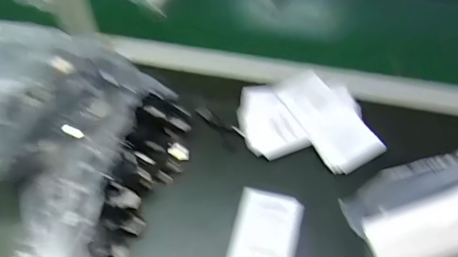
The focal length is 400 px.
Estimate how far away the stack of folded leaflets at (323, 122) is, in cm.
47.0
